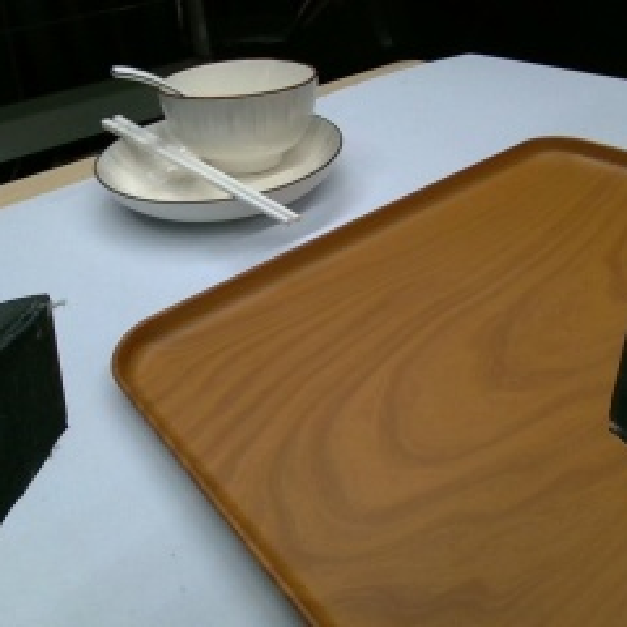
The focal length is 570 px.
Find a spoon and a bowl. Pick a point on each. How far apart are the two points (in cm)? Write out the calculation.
Spoon: pixel (126, 71), depth ≈ 38.7 cm
Bowl: pixel (239, 116), depth ≈ 37.3 cm
Difference in the image plane ≈ 8.6 cm
Depth difference = 38.7 − 37.3 = 1.4 cm
Straight-line distance = √(difference in the image plane² + depth difference²) = √(8.6² + 1.4²) = 8.7 cm
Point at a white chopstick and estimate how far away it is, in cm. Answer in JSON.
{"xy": [118, 124], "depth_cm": 45.4}
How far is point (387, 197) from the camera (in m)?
0.400
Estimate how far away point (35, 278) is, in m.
0.343
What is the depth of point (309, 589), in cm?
18.1
